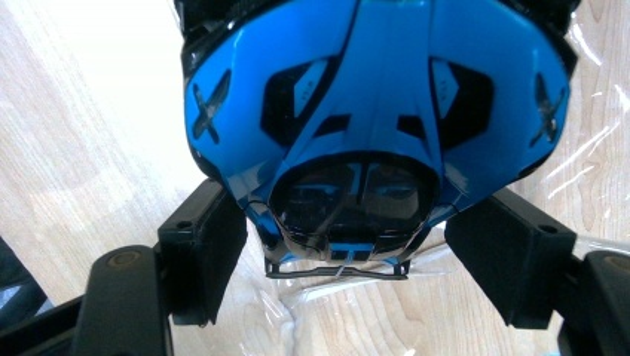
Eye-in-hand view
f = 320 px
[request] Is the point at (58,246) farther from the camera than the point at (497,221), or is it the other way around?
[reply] point at (58,246)
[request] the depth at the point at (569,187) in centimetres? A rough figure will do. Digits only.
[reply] 25
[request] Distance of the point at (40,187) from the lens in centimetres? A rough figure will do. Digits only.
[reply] 20
